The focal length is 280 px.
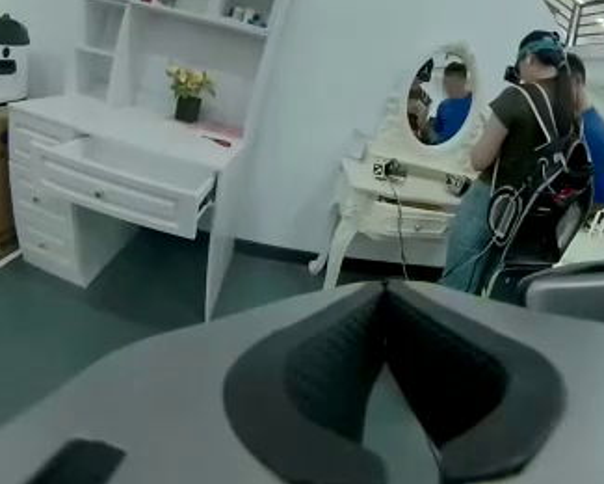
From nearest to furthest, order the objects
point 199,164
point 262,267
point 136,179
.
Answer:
point 136,179 → point 199,164 → point 262,267

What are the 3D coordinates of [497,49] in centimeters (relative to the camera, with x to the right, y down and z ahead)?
(120.8, -117.8, 118.5)

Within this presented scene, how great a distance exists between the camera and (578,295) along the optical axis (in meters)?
0.11

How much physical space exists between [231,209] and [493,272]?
1.20 meters

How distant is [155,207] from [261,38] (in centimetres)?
95.8

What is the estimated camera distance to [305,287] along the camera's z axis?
1779mm

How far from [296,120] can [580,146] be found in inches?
53.27

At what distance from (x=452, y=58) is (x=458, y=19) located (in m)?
0.26

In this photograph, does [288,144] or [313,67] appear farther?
[288,144]

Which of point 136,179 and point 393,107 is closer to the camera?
point 136,179

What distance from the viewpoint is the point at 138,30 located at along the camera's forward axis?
1.14m

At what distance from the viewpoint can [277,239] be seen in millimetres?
1864

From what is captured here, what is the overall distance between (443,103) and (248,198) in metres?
1.35

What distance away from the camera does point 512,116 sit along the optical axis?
64.4 cm

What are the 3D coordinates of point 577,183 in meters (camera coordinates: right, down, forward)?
(0.864, -0.124, 0.611)

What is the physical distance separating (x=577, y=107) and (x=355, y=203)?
0.98m

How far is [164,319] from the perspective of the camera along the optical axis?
1.36m

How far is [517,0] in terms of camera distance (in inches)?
39.00

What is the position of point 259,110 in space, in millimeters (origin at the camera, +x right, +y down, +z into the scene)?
(-256, -677, 1416)

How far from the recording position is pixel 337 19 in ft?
3.84

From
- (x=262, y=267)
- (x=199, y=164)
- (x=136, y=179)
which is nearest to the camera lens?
(x=136, y=179)

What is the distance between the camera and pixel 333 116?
1.46 meters

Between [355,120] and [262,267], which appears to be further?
[262,267]
